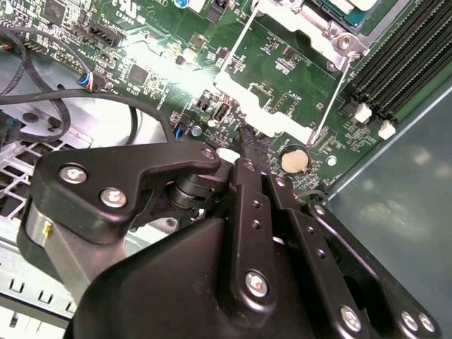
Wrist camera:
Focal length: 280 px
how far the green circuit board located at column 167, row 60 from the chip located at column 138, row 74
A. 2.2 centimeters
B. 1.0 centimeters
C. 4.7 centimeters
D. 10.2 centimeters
A
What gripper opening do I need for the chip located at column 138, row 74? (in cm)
1.1 centimeters
